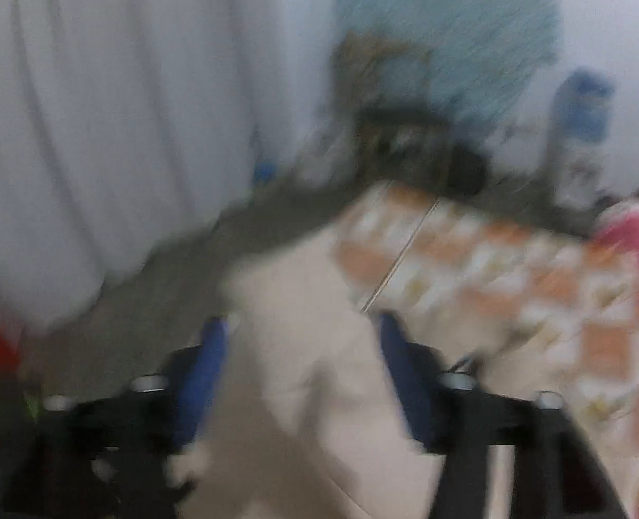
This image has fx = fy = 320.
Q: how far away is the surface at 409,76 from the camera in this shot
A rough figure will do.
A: Approximately 1.60 metres
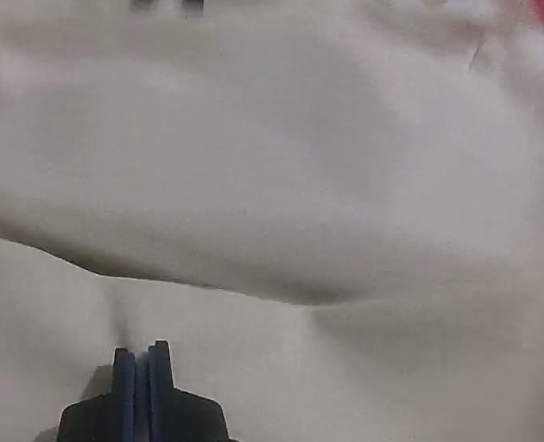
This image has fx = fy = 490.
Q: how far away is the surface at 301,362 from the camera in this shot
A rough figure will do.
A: Approximately 0.15 metres
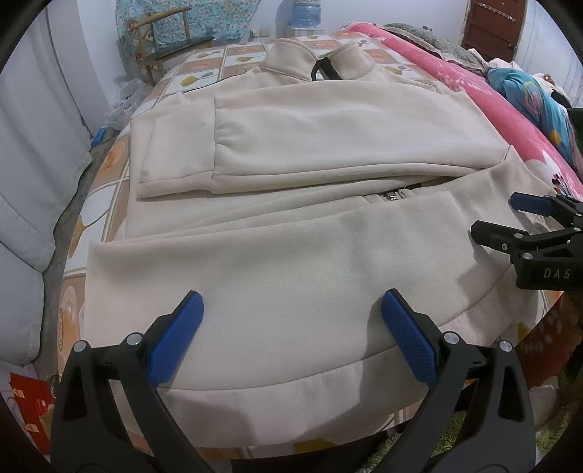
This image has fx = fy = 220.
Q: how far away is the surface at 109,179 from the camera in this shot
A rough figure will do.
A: Approximately 0.17 metres
